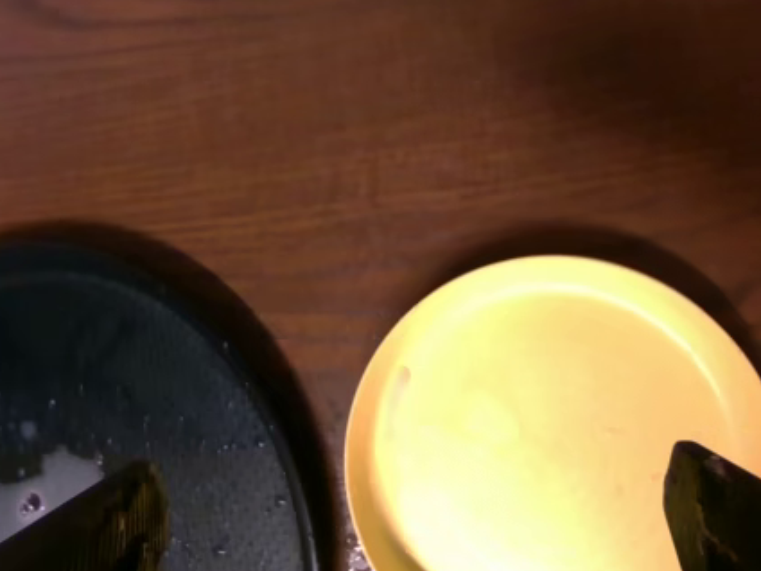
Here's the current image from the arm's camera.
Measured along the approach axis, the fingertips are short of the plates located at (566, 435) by 0.150 meters.
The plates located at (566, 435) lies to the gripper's right.
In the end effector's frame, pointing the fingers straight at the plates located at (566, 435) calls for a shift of 0.078 meters right and 0.107 meters down.
